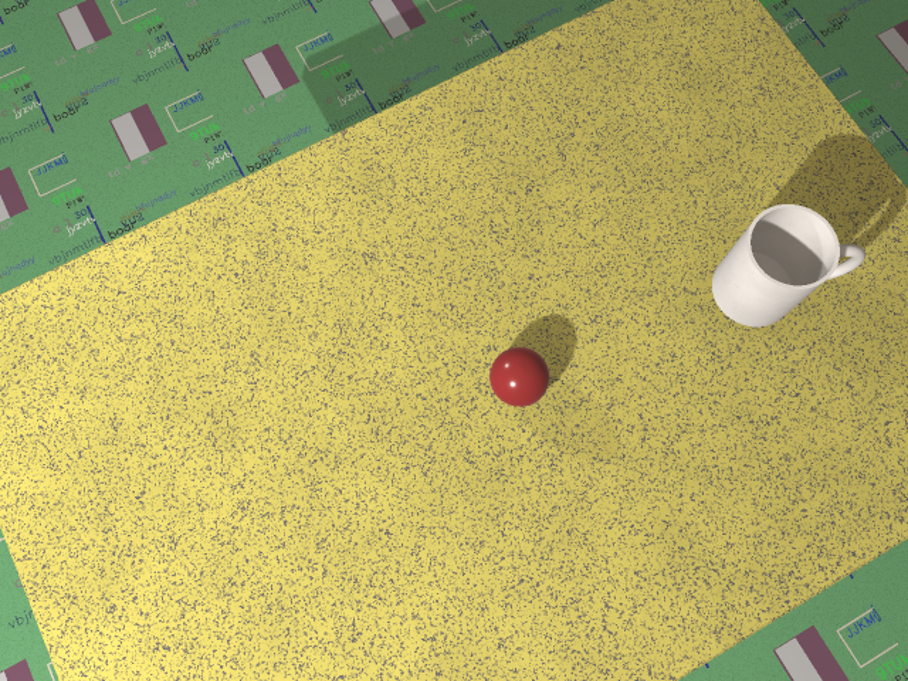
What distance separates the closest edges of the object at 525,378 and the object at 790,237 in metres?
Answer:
0.167
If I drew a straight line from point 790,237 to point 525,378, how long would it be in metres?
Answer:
0.257
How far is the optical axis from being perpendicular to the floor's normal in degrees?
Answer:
73
